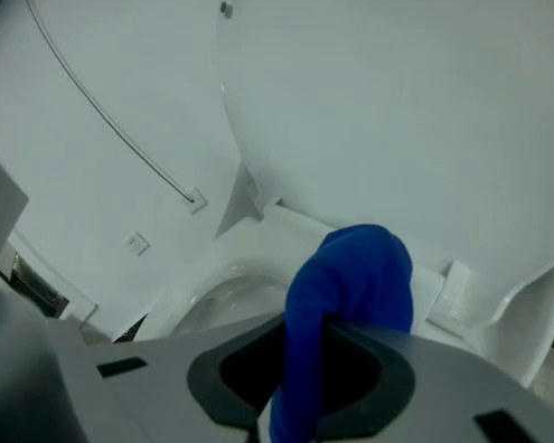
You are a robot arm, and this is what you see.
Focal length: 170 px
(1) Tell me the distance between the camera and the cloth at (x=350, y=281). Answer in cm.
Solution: 9.3 cm.
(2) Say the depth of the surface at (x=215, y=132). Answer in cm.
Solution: 64.7 cm.
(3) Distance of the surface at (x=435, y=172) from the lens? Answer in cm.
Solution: 7.3 cm.
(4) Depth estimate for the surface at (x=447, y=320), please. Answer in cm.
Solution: 6.8 cm.
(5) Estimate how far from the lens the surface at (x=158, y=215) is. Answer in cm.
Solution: 68.6 cm.
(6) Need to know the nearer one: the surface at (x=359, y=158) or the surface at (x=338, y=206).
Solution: The surface at (x=359, y=158).
